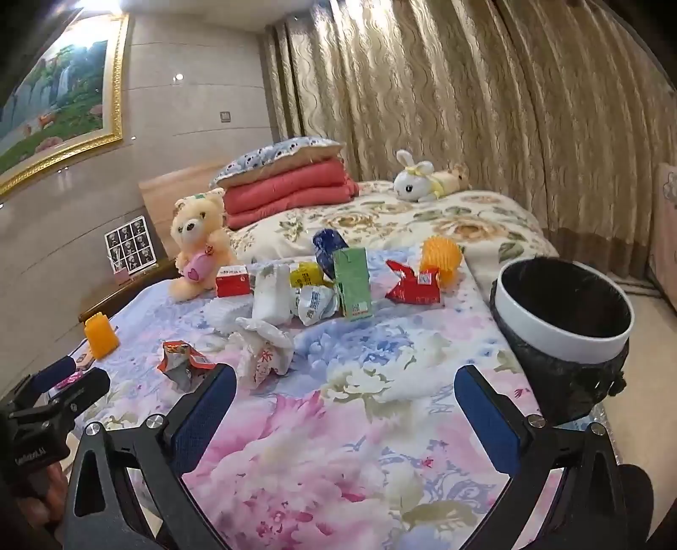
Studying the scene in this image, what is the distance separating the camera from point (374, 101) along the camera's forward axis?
1.44 m

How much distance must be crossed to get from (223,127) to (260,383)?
1.87 m

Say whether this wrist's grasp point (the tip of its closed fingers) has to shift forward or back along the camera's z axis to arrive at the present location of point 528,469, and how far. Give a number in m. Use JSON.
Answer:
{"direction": "back", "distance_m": 0.084}

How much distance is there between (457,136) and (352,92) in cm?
80.6

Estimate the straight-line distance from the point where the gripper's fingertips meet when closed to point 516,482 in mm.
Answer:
97

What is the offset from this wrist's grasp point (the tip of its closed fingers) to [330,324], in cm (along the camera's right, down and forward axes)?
(-1.8, 0.6, 19.4)

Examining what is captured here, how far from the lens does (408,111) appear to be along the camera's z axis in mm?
1364

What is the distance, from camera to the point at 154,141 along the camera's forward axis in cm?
101.1

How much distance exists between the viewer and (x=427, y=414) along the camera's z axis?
20.2 centimetres

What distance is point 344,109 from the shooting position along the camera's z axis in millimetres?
1531

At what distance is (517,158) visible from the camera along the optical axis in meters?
1.16

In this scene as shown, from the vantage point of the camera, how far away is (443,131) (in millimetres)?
1335

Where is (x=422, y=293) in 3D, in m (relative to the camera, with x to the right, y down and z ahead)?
(0.103, 0.004, 0.335)

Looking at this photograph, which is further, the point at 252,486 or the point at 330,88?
the point at 330,88

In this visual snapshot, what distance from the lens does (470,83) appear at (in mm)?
1117

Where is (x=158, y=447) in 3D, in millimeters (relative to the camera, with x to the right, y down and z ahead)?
(-52, 44, 48)

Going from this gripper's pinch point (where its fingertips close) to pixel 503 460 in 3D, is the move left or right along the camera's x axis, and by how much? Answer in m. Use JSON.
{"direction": "right", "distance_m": 0.050}

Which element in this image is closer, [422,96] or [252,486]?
[252,486]

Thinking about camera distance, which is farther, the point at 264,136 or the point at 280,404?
the point at 264,136

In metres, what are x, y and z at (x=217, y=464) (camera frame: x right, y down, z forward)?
(-0.107, 0.146, 0.164)

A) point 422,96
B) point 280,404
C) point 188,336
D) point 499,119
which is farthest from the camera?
point 422,96

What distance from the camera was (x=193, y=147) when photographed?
1.26m

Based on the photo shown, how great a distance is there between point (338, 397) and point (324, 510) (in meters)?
0.12

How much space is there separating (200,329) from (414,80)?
1.79 m

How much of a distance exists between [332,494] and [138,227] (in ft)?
4.38

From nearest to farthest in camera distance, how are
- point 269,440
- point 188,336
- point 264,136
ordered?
point 269,440, point 188,336, point 264,136

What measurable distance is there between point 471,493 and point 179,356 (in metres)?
0.29
